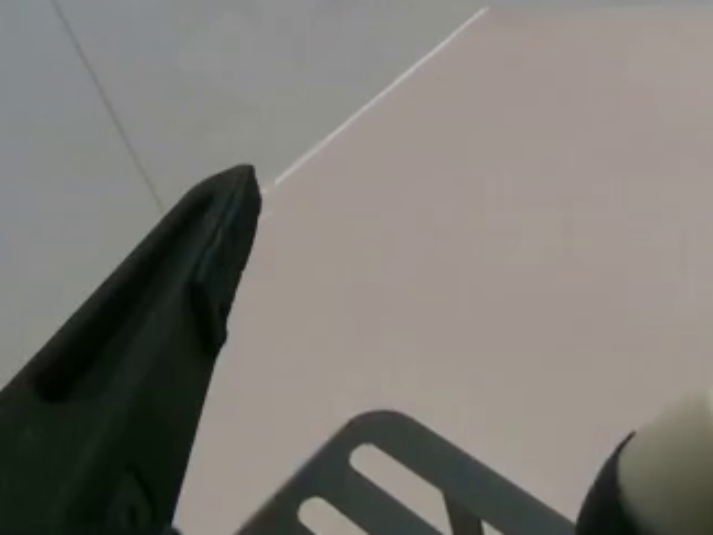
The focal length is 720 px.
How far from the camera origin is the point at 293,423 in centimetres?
55.1

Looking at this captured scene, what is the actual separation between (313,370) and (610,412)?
9.37 inches

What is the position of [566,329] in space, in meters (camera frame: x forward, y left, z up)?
(0.543, -0.161, -0.048)

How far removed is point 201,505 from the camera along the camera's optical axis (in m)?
0.510

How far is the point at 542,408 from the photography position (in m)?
0.488

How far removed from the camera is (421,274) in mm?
659

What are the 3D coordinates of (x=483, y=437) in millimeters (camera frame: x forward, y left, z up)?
(483, -85, -113)

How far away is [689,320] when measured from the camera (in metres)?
0.509

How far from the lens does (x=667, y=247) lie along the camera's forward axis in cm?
58.4

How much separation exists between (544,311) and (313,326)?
200mm

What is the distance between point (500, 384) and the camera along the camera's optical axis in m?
0.517

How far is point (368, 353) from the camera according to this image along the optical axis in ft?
1.939

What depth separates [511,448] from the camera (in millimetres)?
468

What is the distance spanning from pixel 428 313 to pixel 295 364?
0.114 metres

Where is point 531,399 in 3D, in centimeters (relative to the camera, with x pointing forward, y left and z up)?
(49.6, -12.2, -9.2)
